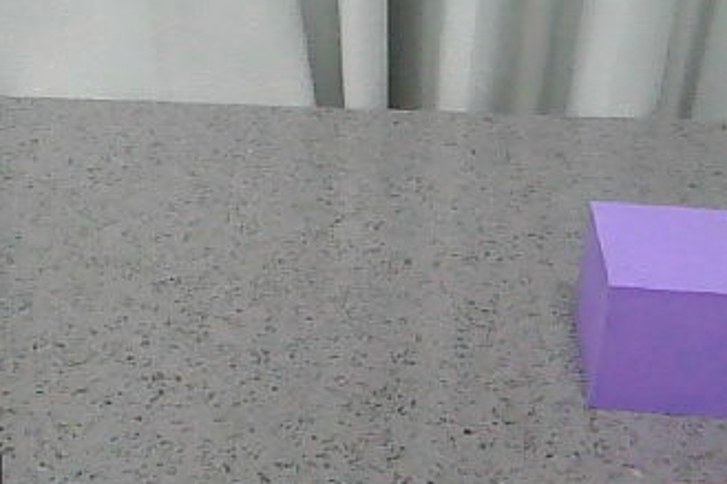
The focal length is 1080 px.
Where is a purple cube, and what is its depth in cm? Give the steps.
Location: (675, 290)
Opposite edges: (667, 413), (681, 207)
Apparent size = sqrt((681 - 667)^2 + (413 - 207)^2) = 206 px
Physical size ≈ 8.2 cm
Depth = focal length * physical size / apparent size = 1080 * 8.2 / 206 = 43.0 cm
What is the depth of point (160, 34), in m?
0.632
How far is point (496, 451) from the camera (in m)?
0.405
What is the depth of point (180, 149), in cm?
59.6
